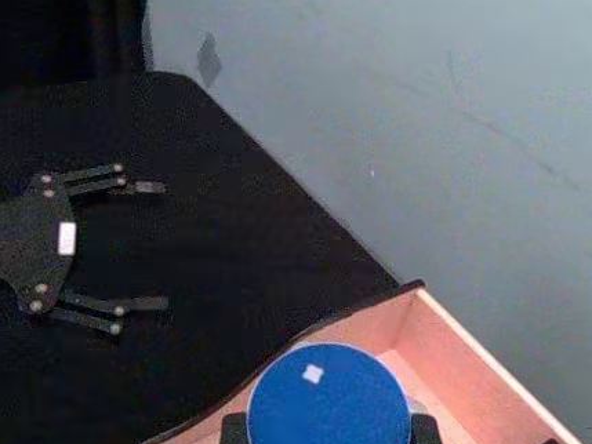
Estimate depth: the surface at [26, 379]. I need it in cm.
38.4 centimetres
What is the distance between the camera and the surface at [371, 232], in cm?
54.3 centimetres
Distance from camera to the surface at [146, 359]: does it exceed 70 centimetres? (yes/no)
No
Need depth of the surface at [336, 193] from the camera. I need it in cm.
57.9 centimetres
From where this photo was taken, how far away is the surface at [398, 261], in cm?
52.0 centimetres
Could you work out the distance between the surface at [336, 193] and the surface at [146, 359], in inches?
10.5 inches
